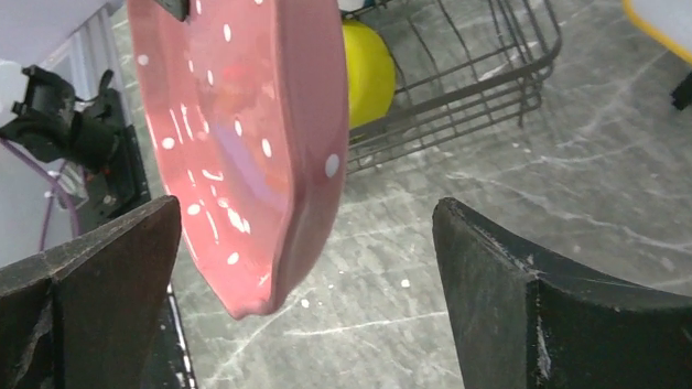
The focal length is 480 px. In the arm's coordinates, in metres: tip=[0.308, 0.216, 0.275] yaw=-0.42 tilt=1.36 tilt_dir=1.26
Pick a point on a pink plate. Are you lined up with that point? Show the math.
Pink plate: at (239, 67)
Going straight down, the gripper lands at: (475, 311)
Error right in the image ≈ -0.025 m
Error up in the image ≈ 0.056 m
Image right, in the arm's axes = (cos(yaw), sin(yaw)) = (cos(-0.42), sin(-0.42)) = (0.913, -0.408)
Image up, in the arm's axes = (-sin(yaw), cos(yaw)) = (0.408, 0.913)
Move = error right × image right + error up × image up = -0.025 × (0.913, -0.408) + 0.056 × (0.408, 0.913) = (0.000, 0.061) m
Target = tip + move = (0.308, 0.216) + (0.000, 0.061) = (0.308, 0.277) m
Distance to move = √(0.000² + 0.061²) = 0.061 m
Lined up (within 0.02 m)? 0.061 ≥ 0.02, so no
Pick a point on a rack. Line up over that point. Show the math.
Rack: at (461, 17)
Going straight down, the gripper lands at: (475, 311)
Error right in the image ≈ 0.025 m (measured in the arm's xy plane; from this camera angle, the point appears left of the landing spot)
Error up in the image ≈ 0.272 m
Image right, in the arm's axes = (cos(yaw), sin(yaw)) = (cos(-0.42), sin(-0.42)) = (0.913, -0.408)
Image up, in the arm's axes = (-sin(yaw), cos(yaw)) = (0.408, 0.913)
Move = error right × image right + error up × image up = 0.025 × (0.913, -0.408) + 0.272 × (0.408, 0.913) = (0.134, 0.238) m
Target = tip + move = (0.308, 0.216) + (0.134, 0.238) = (0.442, 0.454) m
Distance to move = √(0.134² + 0.238²) = 0.273 m
Lined up to begin with (within 0.02 m)? 0.273 ≥ 0.02, so no
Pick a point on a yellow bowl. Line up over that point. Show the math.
Yellow bowl: at (369, 62)
Going straight down, the gripper lands at: (475, 311)
Error right in the image ≈ -0.044 m
Error up in the image ≈ 0.191 m
Image right, in the arm's axes = (cos(yaw), sin(yaw)) = (cos(-0.42), sin(-0.42)) = (0.913, -0.408)
Image up, in the arm's axes = (-sin(yaw), cos(yaw)) = (0.408, 0.913)
Move = error right × image right + error up × image up = -0.044 × (0.913, -0.408) + 0.191 × (0.408, 0.913) = (0.038, 0.192) m
Target = tip + move = (0.308, 0.216) + (0.038, 0.192) = (0.346, 0.408) m
Distance to move = √(0.038² + 0.192²) = 0.196 m
Lined up to begin with (within 0.02 m)? 0.196 ≥ 0.02, so no
